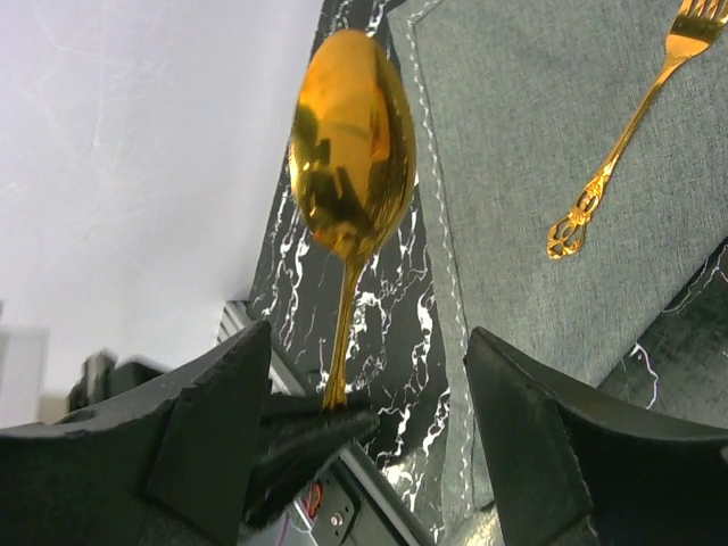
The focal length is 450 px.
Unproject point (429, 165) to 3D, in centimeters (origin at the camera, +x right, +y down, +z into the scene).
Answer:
(5.5, -10.2, 40.3)

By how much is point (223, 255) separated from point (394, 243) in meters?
0.36

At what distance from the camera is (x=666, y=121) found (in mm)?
265

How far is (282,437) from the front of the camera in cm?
19.5

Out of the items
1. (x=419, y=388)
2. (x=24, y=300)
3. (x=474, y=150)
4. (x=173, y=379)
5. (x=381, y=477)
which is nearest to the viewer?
(x=173, y=379)

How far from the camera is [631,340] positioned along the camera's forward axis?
0.895ft

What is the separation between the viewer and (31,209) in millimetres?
524

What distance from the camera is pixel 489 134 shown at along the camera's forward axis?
0.36 meters

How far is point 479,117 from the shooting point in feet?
1.20

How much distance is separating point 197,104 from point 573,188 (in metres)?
0.47

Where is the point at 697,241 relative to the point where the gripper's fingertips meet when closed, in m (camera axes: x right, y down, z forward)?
(0.189, -0.040, 0.102)

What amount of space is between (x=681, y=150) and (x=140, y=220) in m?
0.60

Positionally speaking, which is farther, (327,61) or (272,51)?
(272,51)

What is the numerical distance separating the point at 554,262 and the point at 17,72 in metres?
0.55

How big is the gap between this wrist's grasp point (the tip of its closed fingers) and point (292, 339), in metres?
0.46

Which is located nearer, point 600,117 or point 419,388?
point 600,117

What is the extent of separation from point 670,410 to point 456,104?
0.913 feet

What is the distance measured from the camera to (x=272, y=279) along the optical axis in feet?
2.08

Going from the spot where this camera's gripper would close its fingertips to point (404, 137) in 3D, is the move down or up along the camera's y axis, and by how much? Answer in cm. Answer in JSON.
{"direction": "up", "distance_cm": 6.4}

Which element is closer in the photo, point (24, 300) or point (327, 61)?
point (327, 61)

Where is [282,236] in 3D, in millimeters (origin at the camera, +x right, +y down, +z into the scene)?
(-117, -57, 610)

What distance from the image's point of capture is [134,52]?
0.50 m

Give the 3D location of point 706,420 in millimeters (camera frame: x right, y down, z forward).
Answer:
(195, 82, 253)

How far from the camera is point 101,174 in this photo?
547 millimetres

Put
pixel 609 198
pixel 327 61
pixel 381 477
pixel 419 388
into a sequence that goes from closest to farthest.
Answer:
1. pixel 327 61
2. pixel 609 198
3. pixel 419 388
4. pixel 381 477

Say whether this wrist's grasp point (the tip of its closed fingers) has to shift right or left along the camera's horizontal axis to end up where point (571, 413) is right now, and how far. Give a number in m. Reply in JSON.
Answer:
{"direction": "right", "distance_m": 0.037}

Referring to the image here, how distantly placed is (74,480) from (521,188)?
1.098ft
